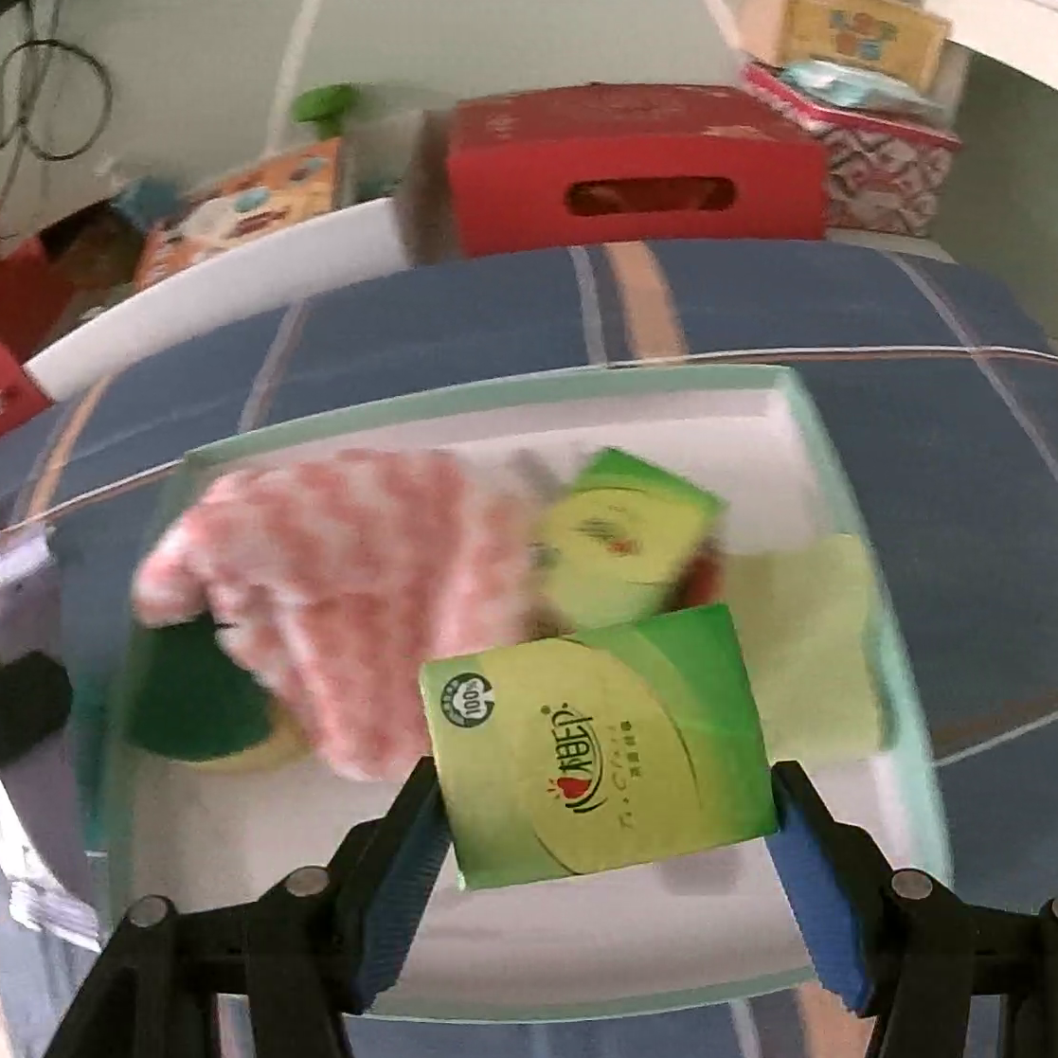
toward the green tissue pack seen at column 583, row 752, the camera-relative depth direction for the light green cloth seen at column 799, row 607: closer
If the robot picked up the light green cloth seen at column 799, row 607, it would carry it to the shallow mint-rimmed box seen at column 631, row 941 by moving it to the left in the frame.
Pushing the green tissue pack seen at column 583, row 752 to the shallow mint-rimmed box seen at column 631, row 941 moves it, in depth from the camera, farther
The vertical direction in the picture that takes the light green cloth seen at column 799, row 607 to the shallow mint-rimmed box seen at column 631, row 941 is down.
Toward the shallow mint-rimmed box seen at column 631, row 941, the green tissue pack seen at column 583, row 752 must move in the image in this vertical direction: down.
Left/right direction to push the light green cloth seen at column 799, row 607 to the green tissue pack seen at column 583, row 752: left.
